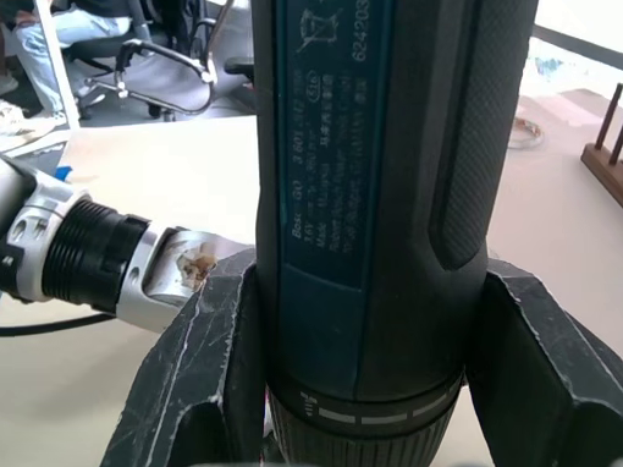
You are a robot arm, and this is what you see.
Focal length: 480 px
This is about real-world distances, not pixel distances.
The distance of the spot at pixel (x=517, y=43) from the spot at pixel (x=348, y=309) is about 42 mm.
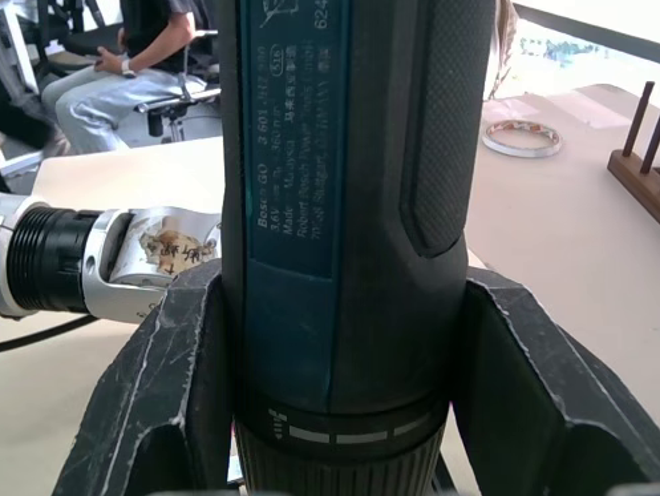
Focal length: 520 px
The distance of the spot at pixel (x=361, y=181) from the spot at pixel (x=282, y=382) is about 33 mm.
